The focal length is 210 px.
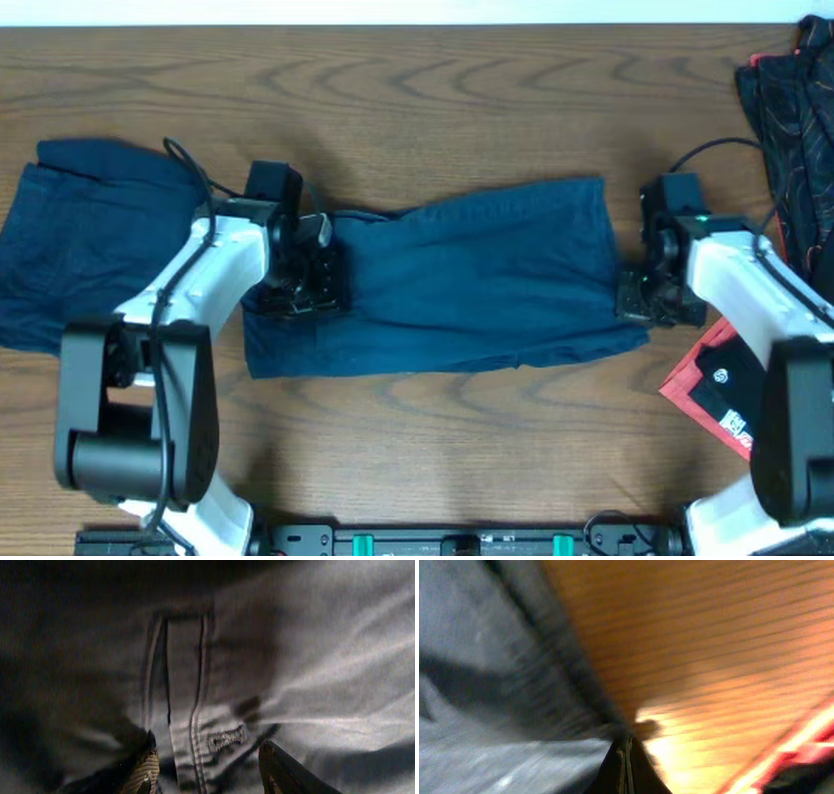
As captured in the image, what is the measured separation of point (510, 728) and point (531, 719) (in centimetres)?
1.3

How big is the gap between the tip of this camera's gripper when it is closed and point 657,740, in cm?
2.3

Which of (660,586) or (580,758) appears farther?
(580,758)

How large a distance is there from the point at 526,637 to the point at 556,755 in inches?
2.50

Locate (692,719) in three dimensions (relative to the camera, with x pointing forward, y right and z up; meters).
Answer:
(0.105, 0.034, -0.022)

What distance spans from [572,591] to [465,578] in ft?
0.13

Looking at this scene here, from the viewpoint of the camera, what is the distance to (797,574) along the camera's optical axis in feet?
0.26

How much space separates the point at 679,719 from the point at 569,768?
0.211ft

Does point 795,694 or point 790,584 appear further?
point 795,694

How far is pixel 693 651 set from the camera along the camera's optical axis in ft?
0.30

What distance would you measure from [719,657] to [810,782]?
0.09 m

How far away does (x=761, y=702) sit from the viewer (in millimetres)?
102

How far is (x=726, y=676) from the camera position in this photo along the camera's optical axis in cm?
9.6

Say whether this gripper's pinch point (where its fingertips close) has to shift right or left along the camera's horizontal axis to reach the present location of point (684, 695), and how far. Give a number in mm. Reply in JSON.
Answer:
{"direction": "right", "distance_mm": 29}

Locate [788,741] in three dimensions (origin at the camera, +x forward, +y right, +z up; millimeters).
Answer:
(111, 88, -35)

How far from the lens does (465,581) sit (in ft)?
0.25

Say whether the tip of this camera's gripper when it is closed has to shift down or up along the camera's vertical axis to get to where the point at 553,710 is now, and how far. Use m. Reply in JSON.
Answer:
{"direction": "up", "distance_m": 0.019}

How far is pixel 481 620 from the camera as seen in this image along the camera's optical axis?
0.08 m

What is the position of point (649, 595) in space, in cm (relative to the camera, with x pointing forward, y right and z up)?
(8.1, 1.0, 3.1)

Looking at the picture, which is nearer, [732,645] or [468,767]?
[732,645]

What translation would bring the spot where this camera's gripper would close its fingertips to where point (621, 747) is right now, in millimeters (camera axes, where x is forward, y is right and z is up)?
(-11, -1, 6)

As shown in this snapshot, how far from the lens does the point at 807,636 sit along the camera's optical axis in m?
0.09

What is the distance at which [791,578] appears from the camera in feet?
0.26

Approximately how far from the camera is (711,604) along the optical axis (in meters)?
0.08
